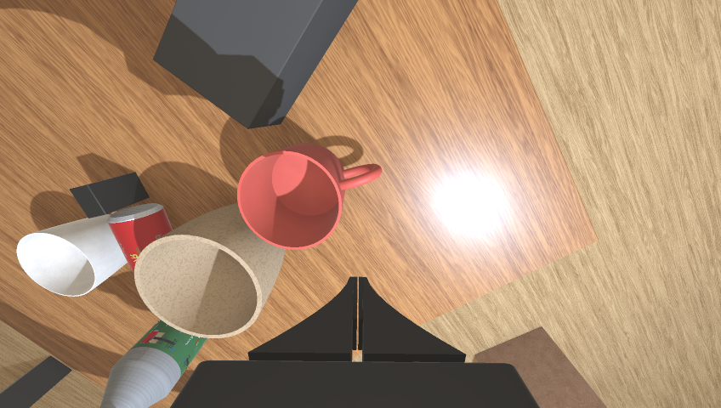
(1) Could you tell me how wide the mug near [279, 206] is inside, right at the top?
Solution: 9.2 centimetres
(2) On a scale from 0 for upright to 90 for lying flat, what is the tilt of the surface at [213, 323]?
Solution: 1 deg
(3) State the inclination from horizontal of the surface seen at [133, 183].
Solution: 90 deg
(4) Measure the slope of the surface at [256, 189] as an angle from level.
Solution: 88 deg
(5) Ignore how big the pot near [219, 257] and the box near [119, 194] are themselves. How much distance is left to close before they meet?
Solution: 7.5 centimetres
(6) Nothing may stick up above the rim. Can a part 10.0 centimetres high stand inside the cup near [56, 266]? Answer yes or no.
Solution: No
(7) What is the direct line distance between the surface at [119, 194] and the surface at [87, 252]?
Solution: 7.2 centimetres
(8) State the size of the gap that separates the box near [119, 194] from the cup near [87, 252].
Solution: 3.0 centimetres
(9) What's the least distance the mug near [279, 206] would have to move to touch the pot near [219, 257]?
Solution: 1.0 centimetres
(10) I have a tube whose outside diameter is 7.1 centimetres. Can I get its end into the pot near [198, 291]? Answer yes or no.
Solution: Yes
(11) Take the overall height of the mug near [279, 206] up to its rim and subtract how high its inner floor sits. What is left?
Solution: 7.4 centimetres
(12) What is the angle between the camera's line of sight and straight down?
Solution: 21 deg
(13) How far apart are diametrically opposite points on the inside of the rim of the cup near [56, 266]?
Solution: 8.2 centimetres
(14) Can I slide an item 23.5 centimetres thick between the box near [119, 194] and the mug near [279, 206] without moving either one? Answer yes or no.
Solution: No
